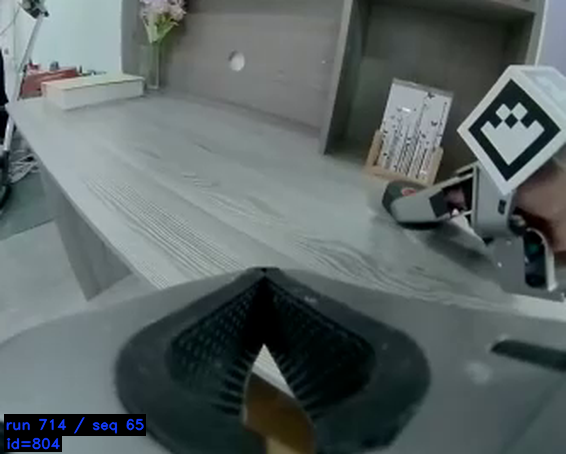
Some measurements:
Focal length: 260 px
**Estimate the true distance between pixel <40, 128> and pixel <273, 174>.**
41.6 centimetres.

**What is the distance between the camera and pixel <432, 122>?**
32.3 centimetres.

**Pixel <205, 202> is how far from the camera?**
25.8 centimetres.

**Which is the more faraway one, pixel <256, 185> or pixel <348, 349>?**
Pixel <256, 185>.

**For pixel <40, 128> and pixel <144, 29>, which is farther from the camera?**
Pixel <144, 29>.

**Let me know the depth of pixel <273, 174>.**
32.6 centimetres.

